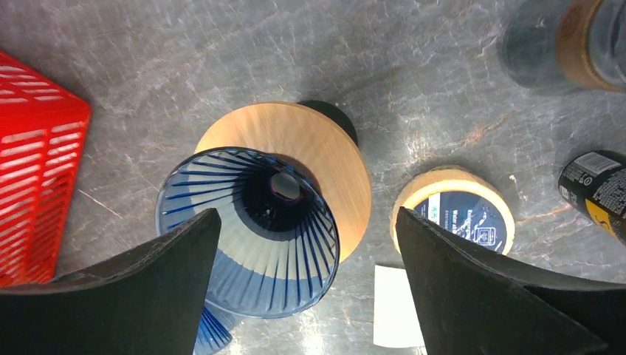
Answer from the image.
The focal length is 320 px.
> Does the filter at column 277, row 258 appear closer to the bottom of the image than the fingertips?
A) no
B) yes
B
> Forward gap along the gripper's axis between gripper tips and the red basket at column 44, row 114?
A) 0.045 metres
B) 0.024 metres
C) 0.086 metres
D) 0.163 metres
D
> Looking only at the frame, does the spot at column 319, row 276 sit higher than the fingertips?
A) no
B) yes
A
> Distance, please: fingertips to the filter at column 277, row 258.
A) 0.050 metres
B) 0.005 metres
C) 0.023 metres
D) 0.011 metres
A
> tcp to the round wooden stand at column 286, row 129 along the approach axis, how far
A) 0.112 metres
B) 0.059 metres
B
